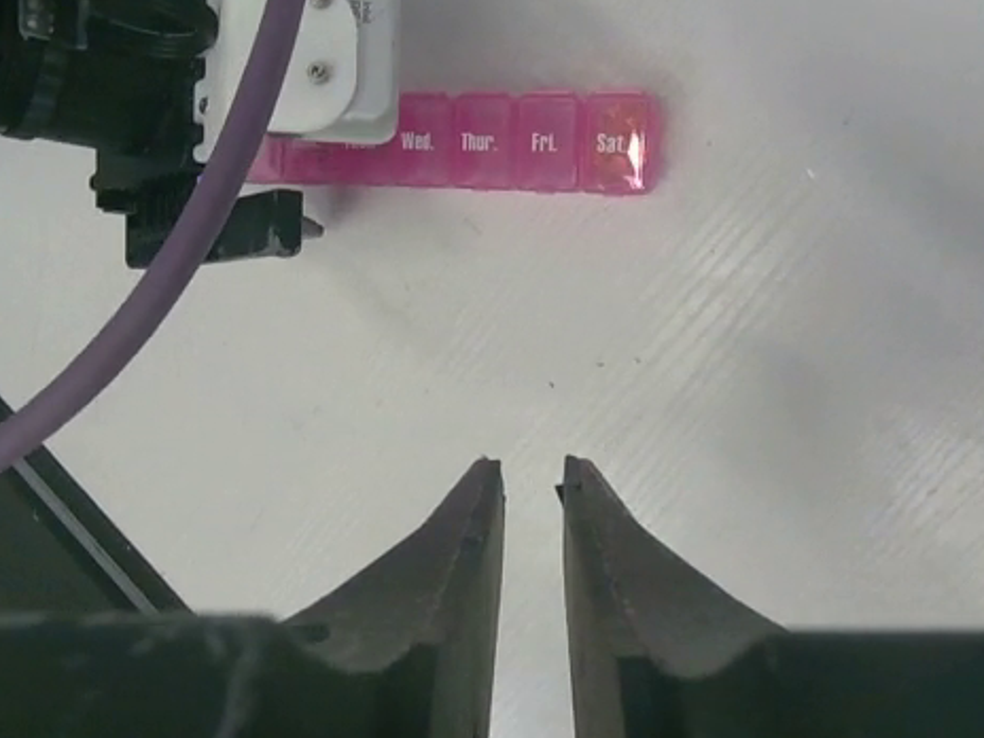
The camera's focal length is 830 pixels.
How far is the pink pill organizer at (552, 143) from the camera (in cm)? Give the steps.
Actual span ≈ 3.7 cm
Edges: (455, 96), (455, 187)
Apparent span = 187 − 96 = 91 px
Depth = focal length × actual span ÷ apparent span = 830 × 3.7 ÷ 91 = 33.7 cm
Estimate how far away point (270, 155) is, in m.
0.378
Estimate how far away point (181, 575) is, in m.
0.452
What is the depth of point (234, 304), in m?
0.420
